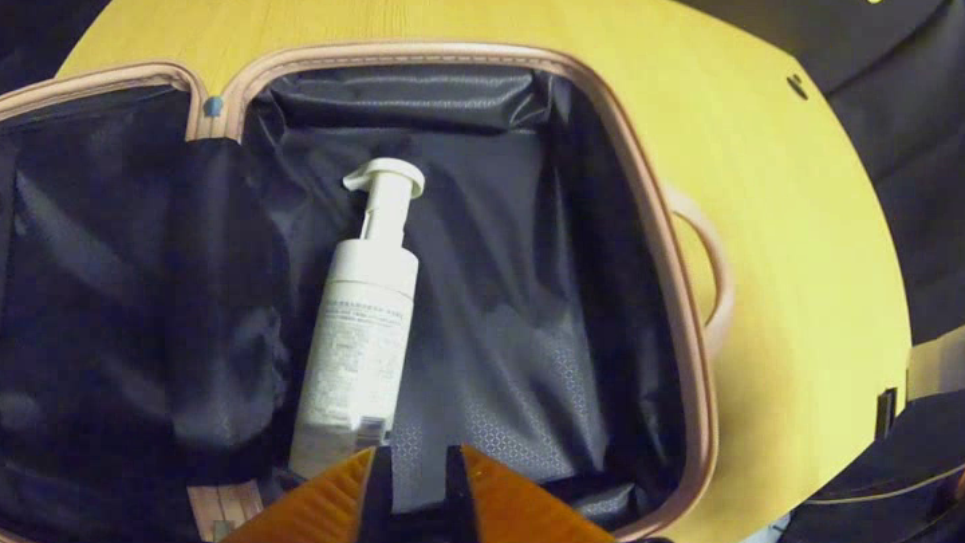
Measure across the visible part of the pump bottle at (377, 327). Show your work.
Real span ≈ 4.5 cm
Edges: (316, 316), (410, 333)
Span in the image = √((410 - 316)² + (333 - 316)²) = 96 px
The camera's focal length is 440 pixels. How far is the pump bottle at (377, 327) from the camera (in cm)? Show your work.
Depth = focal length · real span / span in the image = 440 · 4.5 / 96 = 20.6 cm
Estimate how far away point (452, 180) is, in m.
0.266
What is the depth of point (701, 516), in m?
0.230
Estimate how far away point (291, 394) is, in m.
0.207
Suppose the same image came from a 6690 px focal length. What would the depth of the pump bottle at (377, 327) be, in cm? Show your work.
Depth = focal length · real span / span in the image = 6690 · 4.5 / 96 = 313.6 cm
